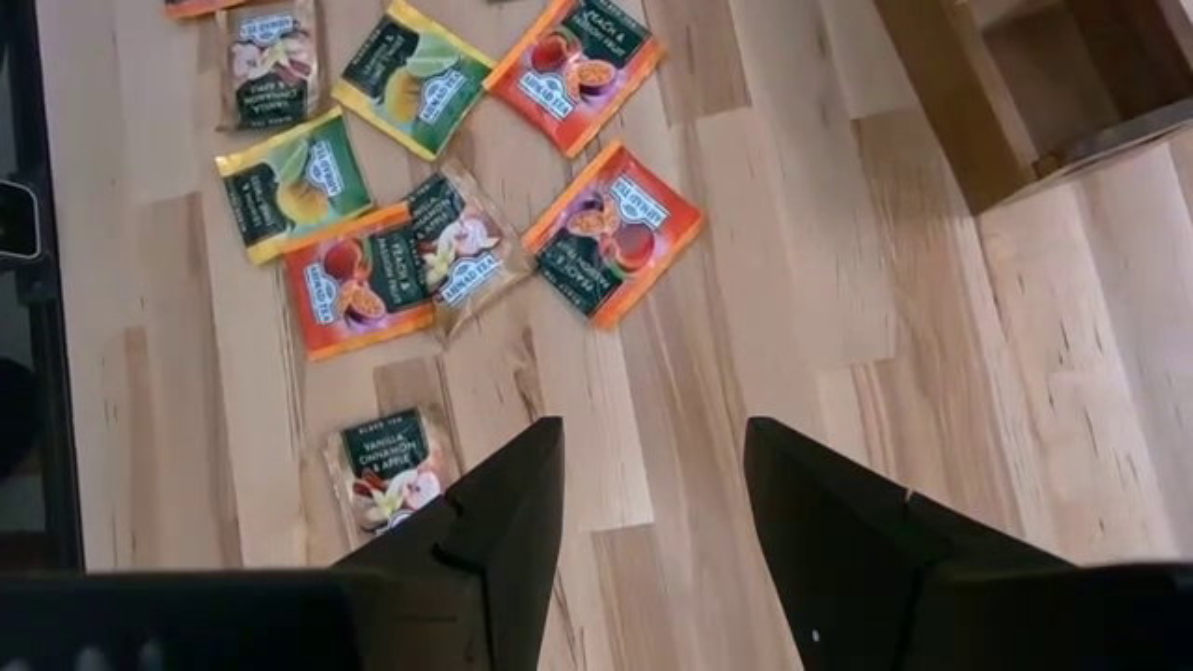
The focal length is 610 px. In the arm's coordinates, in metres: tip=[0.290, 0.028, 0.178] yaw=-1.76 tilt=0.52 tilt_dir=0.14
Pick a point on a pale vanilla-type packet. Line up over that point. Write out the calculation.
Pale vanilla-type packet: pixel (392, 465)
Where the gripper would land: (701, 425)
Gap right in the image ≈ -0.157 m
Gap up in the image ≈ -0.021 m
Image right, in the arm's axes = (cos(yaw), sin(yaw)) = (cos(-1.76), sin(-1.76)) = (-0.188, -0.982)
Image up, in the arm's axes = (-sin(yaw), cos(yaw)) = (0.982, -0.188)
Move = gap right · image right + gap up · image up = -0.157 · (-0.188, -0.982) + (-0.021) · (0.982, -0.188) = (0.009, 0.158) m
Goal = tip + move = (0.290, 0.028) + (0.009, 0.158) = (0.299, 0.186) m
Distance to move = √(0.009² + 0.158²) = 0.158 m
Already lined up (within 0.02 m)? 0.158 ≥ 0.02, so no
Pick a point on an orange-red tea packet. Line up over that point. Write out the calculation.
Orange-red tea packet: pixel (610, 235)
Where the gripper would land: (701, 425)
Gap right in the image ≈ -0.043 m
Gap up in the image ≈ 0.094 m
Image right, in the arm's axes = (cos(yaw), sin(yaw)) = (cos(-1.76), sin(-1.76)) = (-0.188, -0.982)
Image up, in the arm's axes = (-sin(yaw), cos(yaw)) = (0.982, -0.188)
Move = gap right · image right + gap up · image up = -0.043 · (-0.188, -0.982) + 0.094 · (0.982, -0.188) = (0.100, 0.025) m
Goal = tip + move = (0.290, 0.028) + (0.100, 0.025) = (0.390, 0.053) m
Distance to move = √(0.100² + 0.025²) = 0.103 m
Already lined up (within 0.02 m)? 0.103 ≥ 0.02, so no
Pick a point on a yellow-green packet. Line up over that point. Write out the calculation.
Yellow-green packet: pixel (412, 82)
Where the gripper would land: (701, 425)
Gap right in the image ≈ -0.151 m
Gap up in the image ≈ 0.182 m
Image right, in the arm's axes = (cos(yaw), sin(yaw)) = (cos(-1.76), sin(-1.76)) = (-0.188, -0.982)
Image up, in the arm's axes = (-sin(yaw), cos(yaw)) = (0.982, -0.188)
Move = gap right · image right + gap up · image up = -0.151 · (-0.188, -0.982) + 0.182 · (0.982, -0.188) = (0.207, 0.114) m
Goal = tip + move = (0.290, 0.028) + (0.207, 0.114) = (0.497, 0.142) m
Distance to move = √(0.207² + 0.114²) = 0.236 m
Already lined up (within 0.02 m)? 0.236 ≥ 0.02, so no
